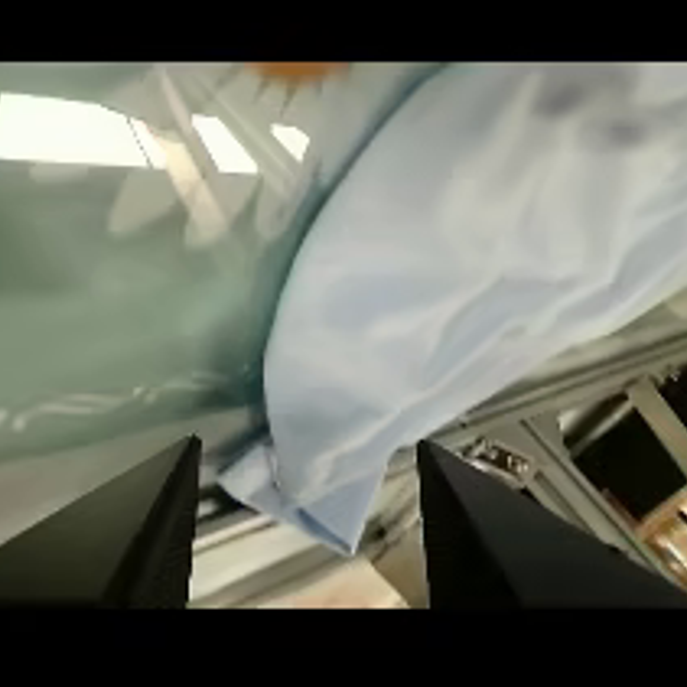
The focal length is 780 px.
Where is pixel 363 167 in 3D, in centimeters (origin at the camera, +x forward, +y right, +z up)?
(18.5, 0.5, 4.2)

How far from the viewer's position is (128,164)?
142 millimetres

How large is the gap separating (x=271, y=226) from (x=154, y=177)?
39 mm

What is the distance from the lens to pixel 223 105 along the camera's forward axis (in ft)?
0.477

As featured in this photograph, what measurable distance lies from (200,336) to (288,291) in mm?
26

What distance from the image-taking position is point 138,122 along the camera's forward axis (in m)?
0.137

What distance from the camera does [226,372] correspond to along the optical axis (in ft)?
0.725

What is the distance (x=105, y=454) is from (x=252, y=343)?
0.051 meters

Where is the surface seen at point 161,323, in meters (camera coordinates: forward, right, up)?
(0.185, -0.043, 0.005)

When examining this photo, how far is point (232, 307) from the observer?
0.650 ft

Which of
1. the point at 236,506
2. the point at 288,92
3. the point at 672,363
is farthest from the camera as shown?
the point at 672,363

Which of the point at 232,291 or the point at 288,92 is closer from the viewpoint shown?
the point at 288,92

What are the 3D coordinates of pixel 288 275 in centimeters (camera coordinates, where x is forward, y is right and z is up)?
(20.3, -1.4, 1.8)

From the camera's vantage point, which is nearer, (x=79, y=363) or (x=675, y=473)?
(x=79, y=363)

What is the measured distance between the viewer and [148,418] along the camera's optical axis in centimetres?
21.4

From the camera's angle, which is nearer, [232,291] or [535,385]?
[232,291]

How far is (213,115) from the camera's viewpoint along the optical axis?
0.479 ft

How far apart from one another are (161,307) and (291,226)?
1.43 inches

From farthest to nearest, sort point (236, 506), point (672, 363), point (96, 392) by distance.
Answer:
point (672, 363), point (236, 506), point (96, 392)

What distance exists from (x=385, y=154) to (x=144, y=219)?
2.45 inches

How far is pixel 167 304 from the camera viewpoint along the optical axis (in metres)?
0.181

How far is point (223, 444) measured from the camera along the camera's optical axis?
0.836ft

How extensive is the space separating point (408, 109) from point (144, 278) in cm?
7.1
